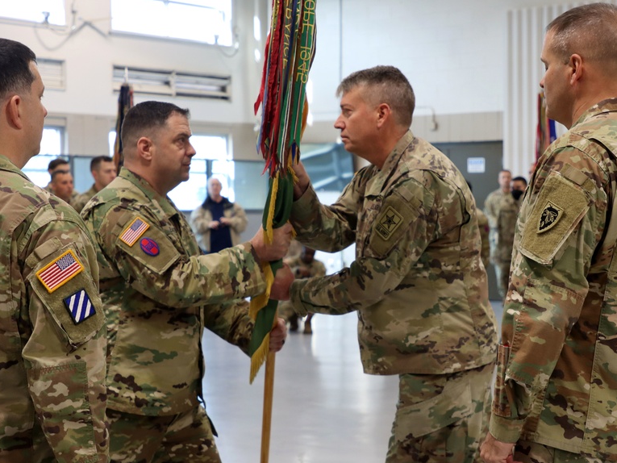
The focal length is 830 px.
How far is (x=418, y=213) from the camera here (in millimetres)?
2710

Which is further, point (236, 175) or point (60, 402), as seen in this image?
point (236, 175)

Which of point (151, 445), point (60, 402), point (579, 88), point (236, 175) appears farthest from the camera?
point (236, 175)

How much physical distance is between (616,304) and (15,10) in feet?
36.1

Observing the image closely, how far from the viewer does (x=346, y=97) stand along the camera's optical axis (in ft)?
9.78

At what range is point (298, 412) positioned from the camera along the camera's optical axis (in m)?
5.39

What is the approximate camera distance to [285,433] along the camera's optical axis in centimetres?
490

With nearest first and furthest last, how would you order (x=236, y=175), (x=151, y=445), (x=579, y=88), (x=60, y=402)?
(x=60, y=402) < (x=579, y=88) < (x=151, y=445) < (x=236, y=175)

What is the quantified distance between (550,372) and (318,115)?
11.9 m

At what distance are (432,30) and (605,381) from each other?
11.0m

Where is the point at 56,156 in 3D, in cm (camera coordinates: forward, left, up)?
(1081, 331, 99)

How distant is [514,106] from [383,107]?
908 cm

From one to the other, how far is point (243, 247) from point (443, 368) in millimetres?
774

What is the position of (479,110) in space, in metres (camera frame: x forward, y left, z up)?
(11.99, -2.46, 1.73)

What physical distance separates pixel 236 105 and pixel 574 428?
12397 millimetres

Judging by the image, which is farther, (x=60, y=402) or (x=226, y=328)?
(x=226, y=328)

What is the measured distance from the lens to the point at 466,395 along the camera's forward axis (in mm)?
2796

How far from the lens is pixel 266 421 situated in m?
2.78

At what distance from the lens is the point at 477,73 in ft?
39.3

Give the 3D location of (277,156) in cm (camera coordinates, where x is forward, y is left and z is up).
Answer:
(254, 9, 23)

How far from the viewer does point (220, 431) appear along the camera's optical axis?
4949 mm

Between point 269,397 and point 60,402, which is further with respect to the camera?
point 269,397

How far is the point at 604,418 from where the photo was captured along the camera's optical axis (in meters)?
1.88
